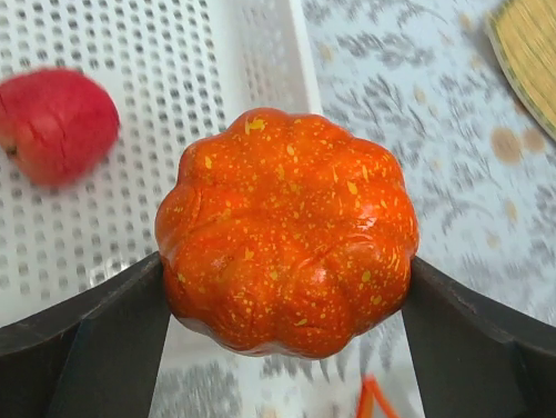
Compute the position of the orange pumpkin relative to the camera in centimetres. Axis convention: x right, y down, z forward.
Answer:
(0.0, 0.6, 11.6)
